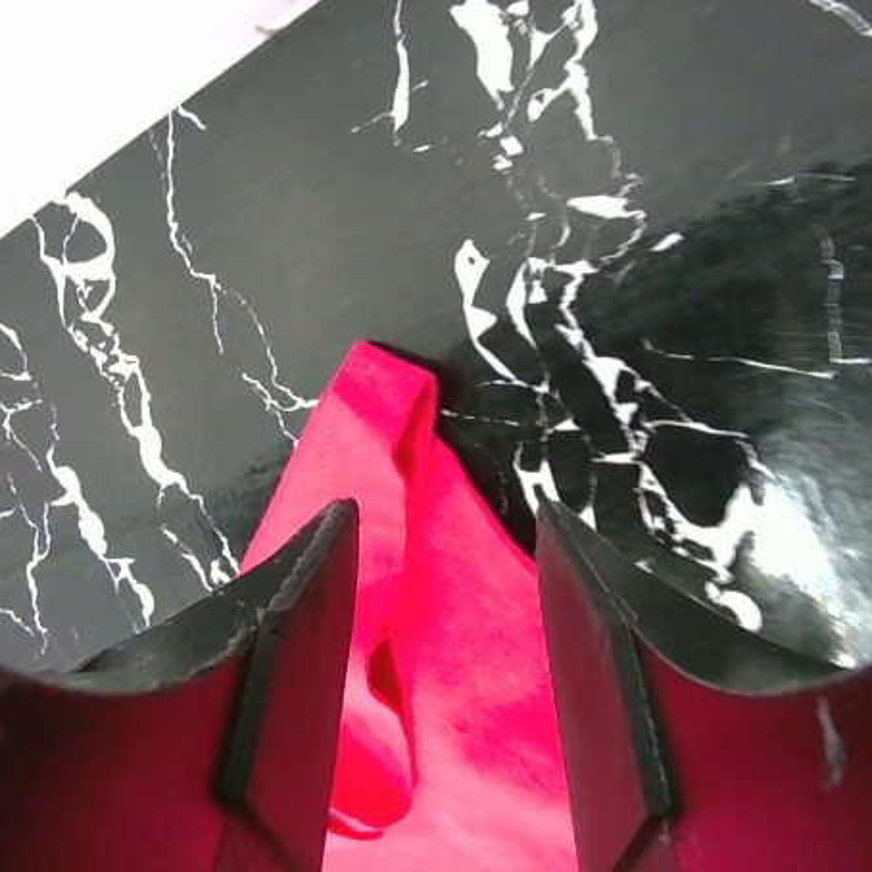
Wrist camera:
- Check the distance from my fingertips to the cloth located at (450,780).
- Something like 8.4 cm.
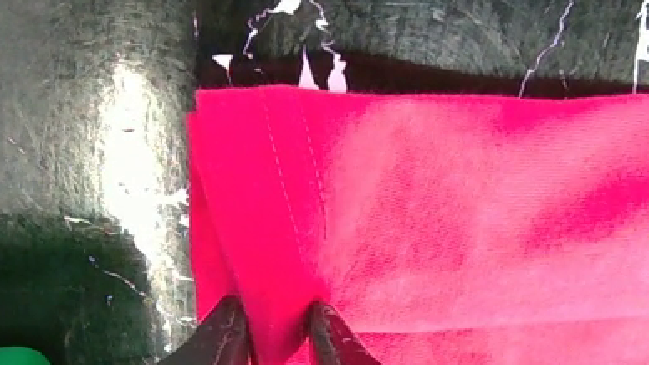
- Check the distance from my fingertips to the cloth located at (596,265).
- Something like 7.8 cm.
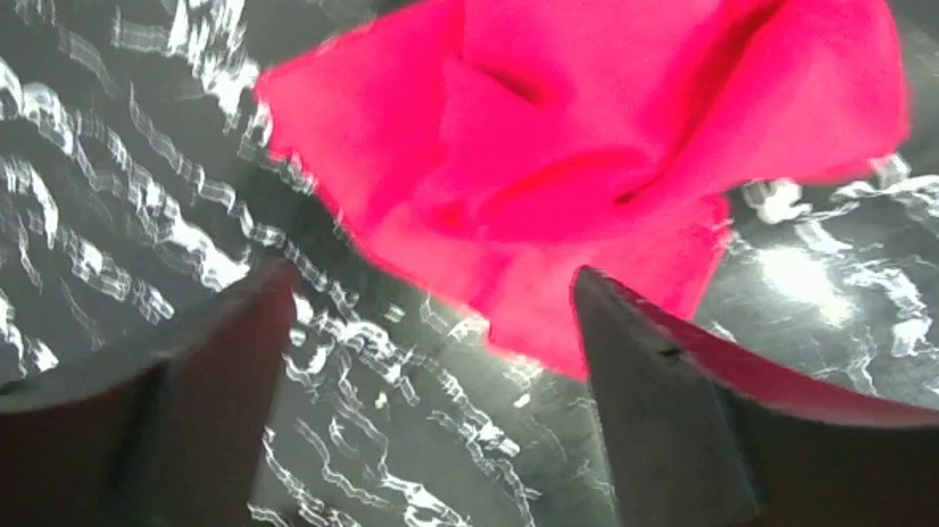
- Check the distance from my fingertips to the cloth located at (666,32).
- Something like 19.8 cm.
